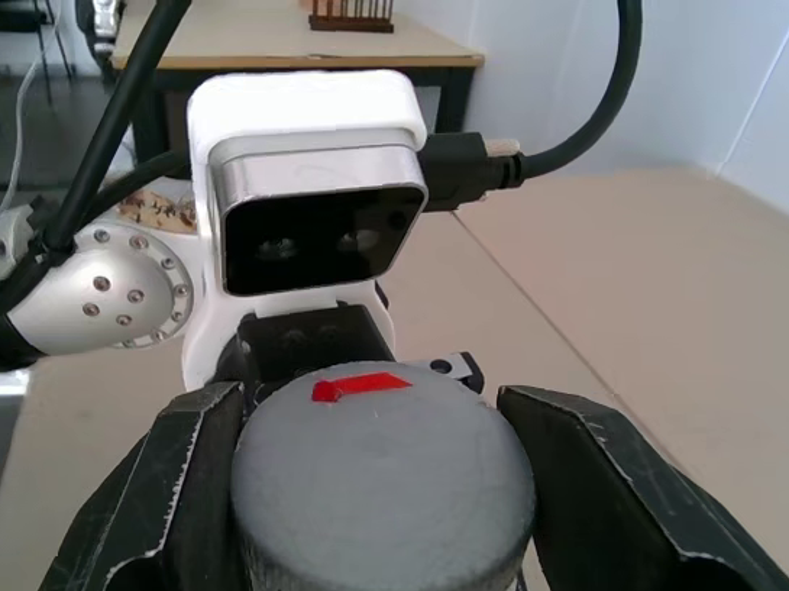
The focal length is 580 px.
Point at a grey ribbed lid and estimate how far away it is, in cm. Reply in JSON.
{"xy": [385, 503], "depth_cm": 8.0}
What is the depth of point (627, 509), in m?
0.064
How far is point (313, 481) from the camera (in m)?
0.083
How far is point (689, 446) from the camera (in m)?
0.371
